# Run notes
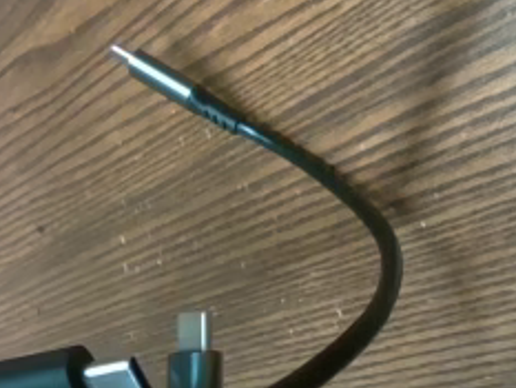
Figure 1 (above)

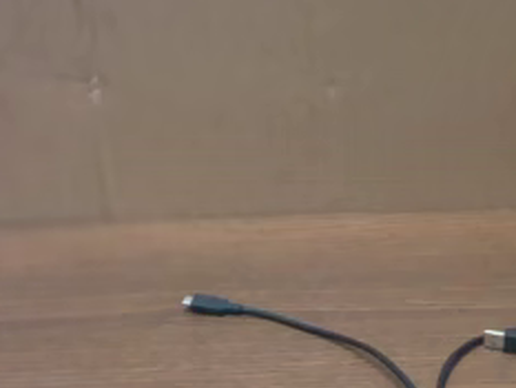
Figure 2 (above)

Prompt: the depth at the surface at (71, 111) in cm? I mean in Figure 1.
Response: The depth is 28.0 centimeters.

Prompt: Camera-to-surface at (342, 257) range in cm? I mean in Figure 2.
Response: It's about 55.5 centimeters away.

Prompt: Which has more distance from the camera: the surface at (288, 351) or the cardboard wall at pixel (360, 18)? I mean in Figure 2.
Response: The cardboard wall at pixel (360, 18) is more distant.

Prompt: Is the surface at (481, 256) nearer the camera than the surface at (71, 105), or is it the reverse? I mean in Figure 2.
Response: The surface at (481, 256) is closest.

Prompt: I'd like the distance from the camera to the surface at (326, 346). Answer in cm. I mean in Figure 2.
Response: 44.7 centimeters, roughly.

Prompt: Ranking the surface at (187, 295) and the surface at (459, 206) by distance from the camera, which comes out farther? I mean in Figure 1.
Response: I think the surface at (187, 295).

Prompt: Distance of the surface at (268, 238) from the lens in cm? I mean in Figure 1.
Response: Approximately 22.6 centimeters.

